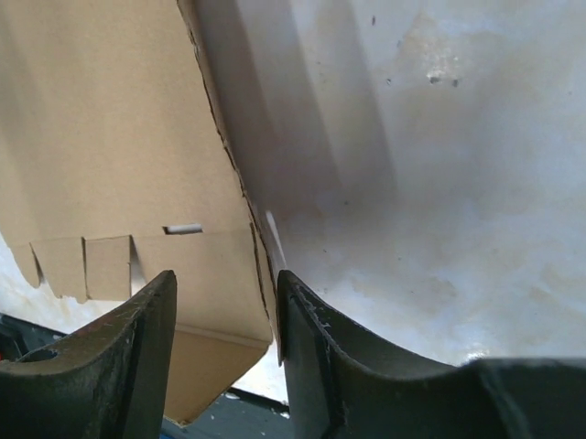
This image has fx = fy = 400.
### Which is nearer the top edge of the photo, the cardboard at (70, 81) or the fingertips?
the cardboard at (70, 81)

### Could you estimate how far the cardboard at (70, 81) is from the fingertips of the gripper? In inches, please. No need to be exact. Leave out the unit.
6

